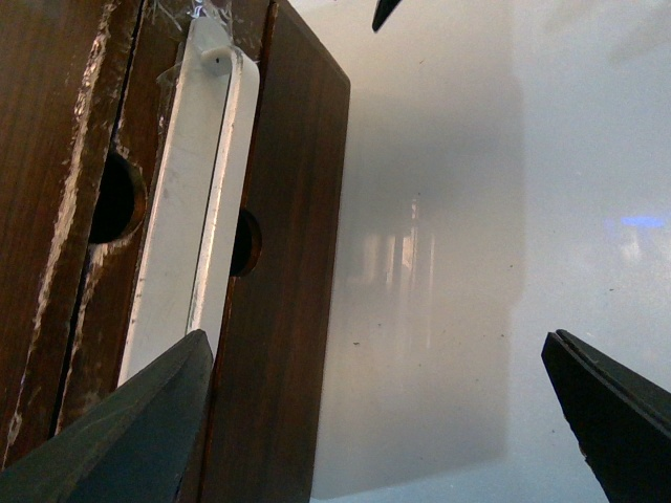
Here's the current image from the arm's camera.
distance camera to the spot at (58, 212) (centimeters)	15.3
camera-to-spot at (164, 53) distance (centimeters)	19.0
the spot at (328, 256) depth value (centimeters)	33.3
